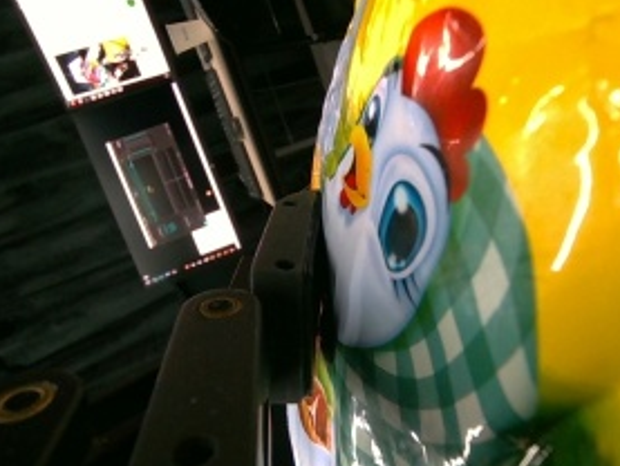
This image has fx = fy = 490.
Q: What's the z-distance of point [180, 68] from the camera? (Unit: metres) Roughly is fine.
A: around 1.73 metres
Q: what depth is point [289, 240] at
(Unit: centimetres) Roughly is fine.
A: around 10 centimetres
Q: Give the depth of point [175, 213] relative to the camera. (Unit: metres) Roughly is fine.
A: around 1.73 metres
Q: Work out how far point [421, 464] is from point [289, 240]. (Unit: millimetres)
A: around 50 millimetres
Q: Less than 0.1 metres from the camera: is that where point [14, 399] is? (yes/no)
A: yes
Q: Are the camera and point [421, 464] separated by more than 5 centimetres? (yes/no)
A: yes
